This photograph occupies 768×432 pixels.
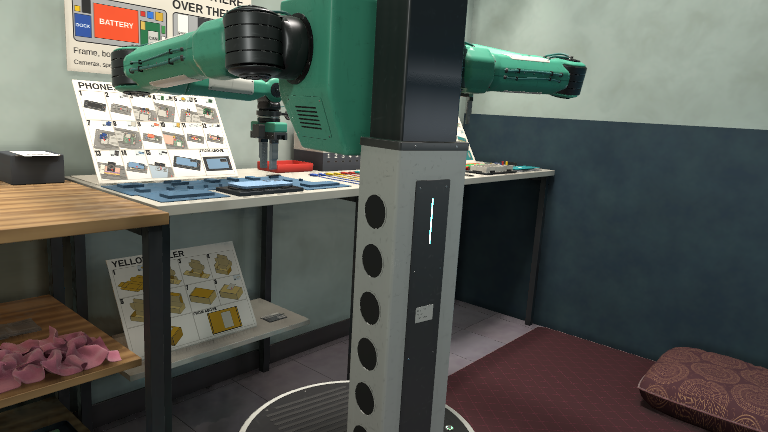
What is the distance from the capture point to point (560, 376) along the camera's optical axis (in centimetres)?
229.5

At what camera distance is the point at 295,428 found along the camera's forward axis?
1.33 m

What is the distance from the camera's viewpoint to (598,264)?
2.63 m

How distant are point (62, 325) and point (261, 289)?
831 millimetres

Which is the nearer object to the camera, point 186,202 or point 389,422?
point 389,422

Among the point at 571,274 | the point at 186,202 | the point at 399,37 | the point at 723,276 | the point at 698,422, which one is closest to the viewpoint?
the point at 399,37

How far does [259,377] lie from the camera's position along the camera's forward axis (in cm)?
214.1

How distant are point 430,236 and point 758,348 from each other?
1.90 metres

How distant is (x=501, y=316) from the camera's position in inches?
116.62

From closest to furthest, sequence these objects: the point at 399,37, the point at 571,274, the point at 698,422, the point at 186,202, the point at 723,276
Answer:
the point at 399,37
the point at 186,202
the point at 698,422
the point at 723,276
the point at 571,274

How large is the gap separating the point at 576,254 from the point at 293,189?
5.535ft

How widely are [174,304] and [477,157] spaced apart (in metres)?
1.84

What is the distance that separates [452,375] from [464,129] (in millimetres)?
1380

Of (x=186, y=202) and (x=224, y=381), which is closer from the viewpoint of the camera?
(x=186, y=202)

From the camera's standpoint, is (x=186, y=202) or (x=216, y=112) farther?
(x=216, y=112)

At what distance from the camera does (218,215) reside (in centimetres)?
197.3

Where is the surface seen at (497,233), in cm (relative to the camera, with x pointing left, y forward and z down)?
(-60.5, 297.2, 9.3)

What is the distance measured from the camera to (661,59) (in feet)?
7.77

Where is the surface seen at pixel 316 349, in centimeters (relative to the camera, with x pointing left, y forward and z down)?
(29.3, 242.0, 58.0)

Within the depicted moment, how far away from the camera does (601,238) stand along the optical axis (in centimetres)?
261.0

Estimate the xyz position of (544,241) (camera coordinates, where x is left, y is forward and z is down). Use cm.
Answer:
(-80.6, 280.0, 12.8)

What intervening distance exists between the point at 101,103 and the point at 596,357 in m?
2.20

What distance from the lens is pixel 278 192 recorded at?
1.48 metres
